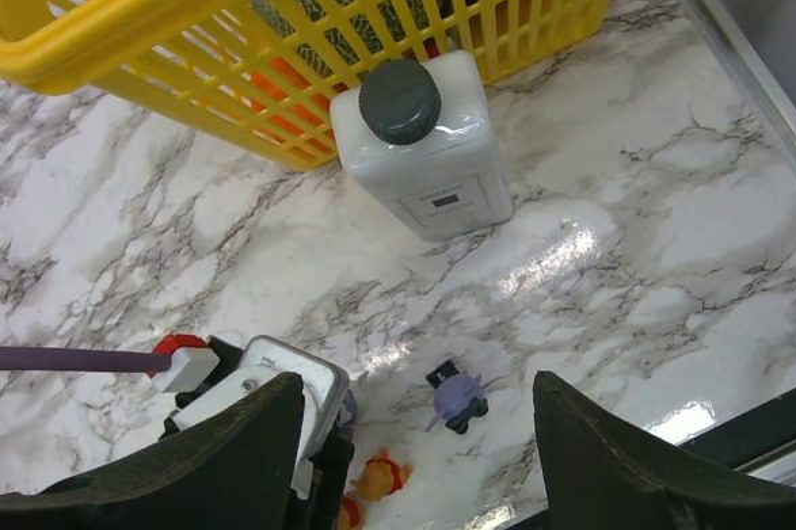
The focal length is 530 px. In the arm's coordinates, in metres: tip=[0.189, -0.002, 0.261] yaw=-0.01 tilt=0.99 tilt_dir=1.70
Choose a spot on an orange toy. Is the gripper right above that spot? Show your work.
Orange toy: pixel (350, 517)
Spot straight below the gripper: (504, 375)
Offset right in the image ≈ -0.110 m
Offset up in the image ≈ -0.099 m
Image right, in the arm's axes = (cos(yaw), sin(yaw)) = (cos(-0.01), sin(-0.01)) = (1.000, -0.010)
Image up, in the arm's axes = (-sin(yaw), cos(yaw)) = (0.010, 1.000)
Move = offset right * image right + offset up * image up = -0.110 * (1.000, -0.010) + (-0.099) * (0.010, 1.000) = (-0.111, -0.098) m
Target = tip + move = (0.189, -0.002) + (-0.111, -0.098) = (0.078, -0.100) m
Distance to move = sqrt((-0.111)^2 + (-0.098)^2) = 0.148 m
Lined up (within 0.02 m)? 0.148 >= 0.02, so no
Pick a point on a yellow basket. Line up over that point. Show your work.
Yellow basket: pixel (246, 65)
Spot straight below the gripper: (504, 375)
Offset right in the image ≈ -0.108 m
Offset up in the image ≈ 0.158 m
Image right, in the arm's axes = (cos(yaw), sin(yaw)) = (cos(-0.01), sin(-0.01)) = (1.000, -0.010)
Image up, in the arm's axes = (-sin(yaw), cos(yaw)) = (0.010, 1.000)
Move = offset right * image right + offset up * image up = -0.108 * (1.000, -0.010) + 0.158 * (0.010, 1.000) = (-0.106, 0.159) m
Target = tip + move = (0.189, -0.002) + (-0.106, 0.159) = (0.083, 0.157) m
Distance to move = sqrt((-0.106)^2 + 0.159^2) = 0.191 m
Lined up before the move (within 0.02 m)? 0.191 >= 0.02, so no
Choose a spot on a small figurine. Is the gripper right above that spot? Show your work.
Small figurine: pixel (459, 395)
Spot straight below the gripper: (504, 375)
Offset right in the image ≈ -0.028 m
Offset up in the image ≈ -0.012 m
Image right, in the arm's axes = (cos(yaw), sin(yaw)) = (cos(-0.01), sin(-0.01)) = (1.000, -0.010)
Image up, in the arm's axes = (-sin(yaw), cos(yaw)) = (0.010, 1.000)
Move = offset right * image right + offset up * image up = -0.028 * (1.000, -0.010) + (-0.012) * (0.010, 1.000) = (-0.028, -0.012) m
Target = tip + move = (0.189, -0.002) + (-0.028, -0.012) = (0.161, -0.014) m
Distance to move = sqrt((-0.028)^2 + (-0.012)^2) = 0.030 m
Lined up (within 0.02 m)? 0.030 >= 0.02, so no
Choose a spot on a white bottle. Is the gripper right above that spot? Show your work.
White bottle: pixel (414, 133)
Spot straight below the gripper: (504, 375)
Offset right in the image ≈ -0.019 m
Offset up in the image ≈ 0.110 m
Image right, in the arm's axes = (cos(yaw), sin(yaw)) = (cos(-0.01), sin(-0.01)) = (1.000, -0.010)
Image up, in the arm's axes = (-sin(yaw), cos(yaw)) = (0.010, 1.000)
Move = offset right * image right + offset up * image up = -0.019 * (1.000, -0.010) + 0.110 * (0.010, 1.000) = (-0.018, 0.110) m
Target = tip + move = (0.189, -0.002) + (-0.018, 0.110) = (0.171, 0.108) m
Distance to move = sqrt((-0.018)^2 + 0.110^2) = 0.111 m
Lined up (within 0.02 m)? 0.111 >= 0.02, so no
